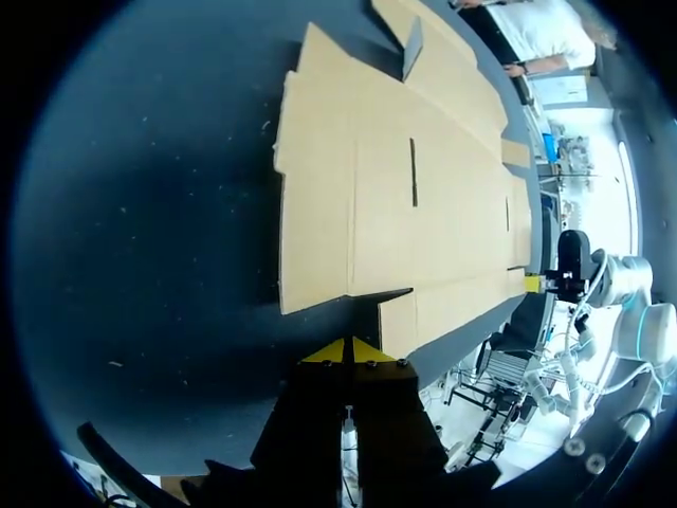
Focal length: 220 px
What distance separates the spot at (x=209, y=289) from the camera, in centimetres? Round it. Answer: 7
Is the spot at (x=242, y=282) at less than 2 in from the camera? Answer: No.
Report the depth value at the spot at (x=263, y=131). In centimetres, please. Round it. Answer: 7
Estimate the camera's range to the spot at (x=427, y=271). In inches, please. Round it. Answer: 5
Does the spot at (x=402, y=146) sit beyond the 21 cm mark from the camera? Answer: No.
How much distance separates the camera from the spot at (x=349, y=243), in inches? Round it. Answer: 4
